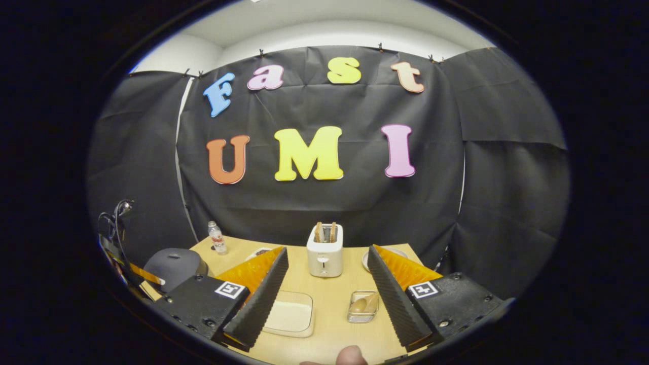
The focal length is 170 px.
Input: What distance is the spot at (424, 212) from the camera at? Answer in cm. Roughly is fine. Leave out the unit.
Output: 76
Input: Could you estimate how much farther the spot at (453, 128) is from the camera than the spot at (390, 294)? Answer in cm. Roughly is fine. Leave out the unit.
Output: 61
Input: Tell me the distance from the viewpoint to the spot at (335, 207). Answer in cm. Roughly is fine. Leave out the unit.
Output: 80
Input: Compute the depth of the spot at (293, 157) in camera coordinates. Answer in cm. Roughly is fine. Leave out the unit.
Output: 80
